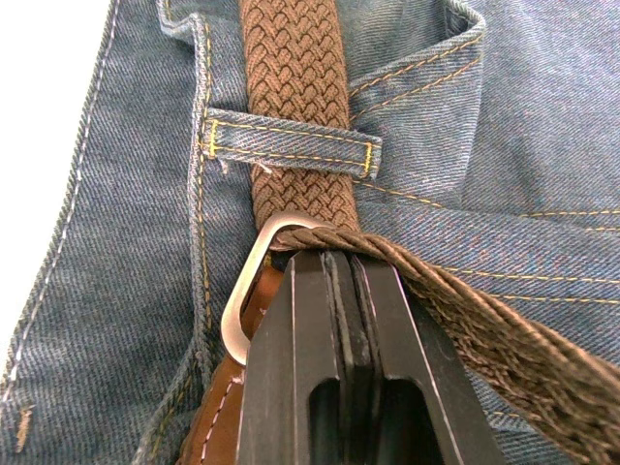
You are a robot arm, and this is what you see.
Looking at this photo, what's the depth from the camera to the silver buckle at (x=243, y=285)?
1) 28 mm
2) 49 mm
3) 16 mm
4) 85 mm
4
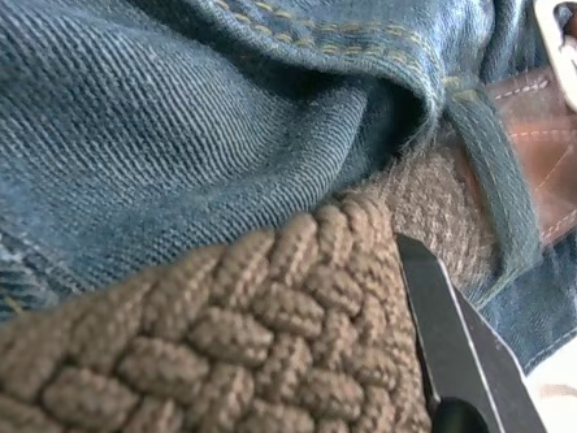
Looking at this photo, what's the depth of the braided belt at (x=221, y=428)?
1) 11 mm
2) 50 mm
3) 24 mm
2
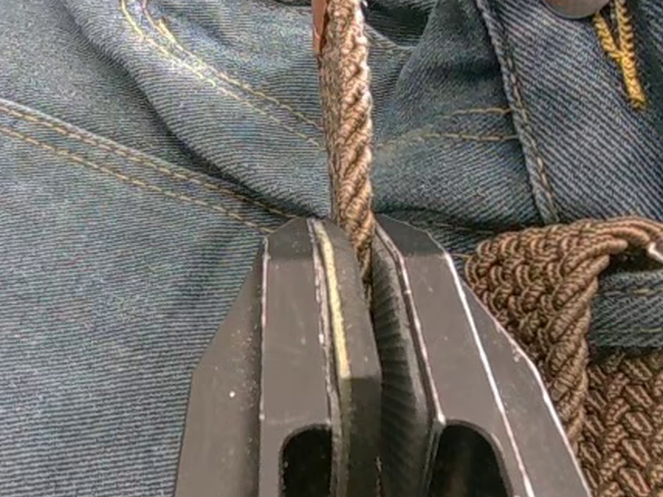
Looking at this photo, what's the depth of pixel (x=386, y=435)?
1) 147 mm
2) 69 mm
2
